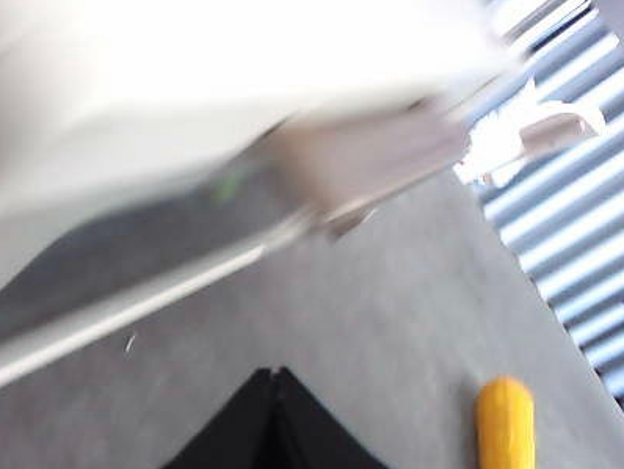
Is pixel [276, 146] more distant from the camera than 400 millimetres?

No.

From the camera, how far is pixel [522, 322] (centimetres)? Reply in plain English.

Pixel [522, 322] sits 82.9 centimetres from the camera.

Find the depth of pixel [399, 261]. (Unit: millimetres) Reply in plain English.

Seen from the camera, pixel [399, 261] lies at a depth of 671 millimetres.

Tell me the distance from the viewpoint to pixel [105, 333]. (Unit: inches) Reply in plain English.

From where the picture was taken, pixel [105, 333] is about 13.8 inches away.

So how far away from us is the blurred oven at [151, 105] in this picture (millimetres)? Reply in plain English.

The distance between the lens and the blurred oven at [151, 105] is 112 millimetres.

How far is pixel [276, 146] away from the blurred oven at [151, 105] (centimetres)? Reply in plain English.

The direct distance between pixel [276, 146] and the blurred oven at [151, 105] works out to 7.2 centimetres.

